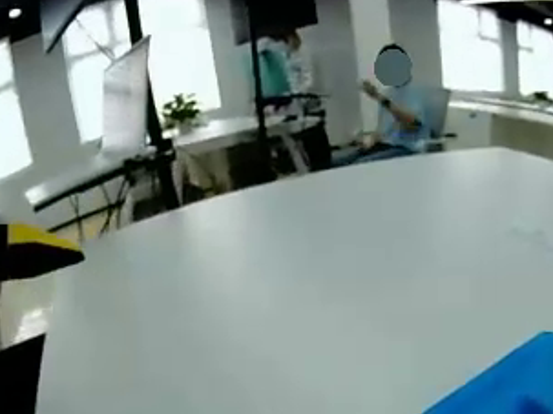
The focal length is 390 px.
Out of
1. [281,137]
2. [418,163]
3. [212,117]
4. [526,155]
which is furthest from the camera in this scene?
[212,117]

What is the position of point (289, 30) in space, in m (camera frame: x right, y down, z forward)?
(0.039, -0.826, 1.644)

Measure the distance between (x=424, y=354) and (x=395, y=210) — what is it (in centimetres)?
31.4

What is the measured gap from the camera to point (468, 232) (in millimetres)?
440

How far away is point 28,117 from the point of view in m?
3.853

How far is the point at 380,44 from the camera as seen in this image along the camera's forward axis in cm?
371.7

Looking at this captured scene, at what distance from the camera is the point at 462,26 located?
4.670 metres

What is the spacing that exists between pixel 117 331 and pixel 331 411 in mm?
230

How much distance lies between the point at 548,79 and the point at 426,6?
283.6cm

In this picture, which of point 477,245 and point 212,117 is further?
point 212,117

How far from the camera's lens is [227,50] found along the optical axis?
14.056 feet

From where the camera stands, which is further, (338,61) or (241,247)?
(338,61)

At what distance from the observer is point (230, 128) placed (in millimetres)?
2333

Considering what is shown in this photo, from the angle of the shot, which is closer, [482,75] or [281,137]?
[281,137]

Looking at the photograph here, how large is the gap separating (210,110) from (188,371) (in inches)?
172.39

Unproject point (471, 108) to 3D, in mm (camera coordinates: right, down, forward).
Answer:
(1516, -899, 2804)

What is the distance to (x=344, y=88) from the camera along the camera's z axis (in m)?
4.608

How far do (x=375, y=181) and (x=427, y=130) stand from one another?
158.7cm

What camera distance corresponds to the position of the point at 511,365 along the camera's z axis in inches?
6.33

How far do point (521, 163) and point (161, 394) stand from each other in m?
0.915

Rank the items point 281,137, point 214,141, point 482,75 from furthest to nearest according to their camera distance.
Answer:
point 482,75, point 281,137, point 214,141

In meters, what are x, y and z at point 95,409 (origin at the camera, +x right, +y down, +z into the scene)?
(-0.141, 0.140, 0.238)

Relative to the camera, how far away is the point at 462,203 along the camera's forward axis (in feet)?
1.802
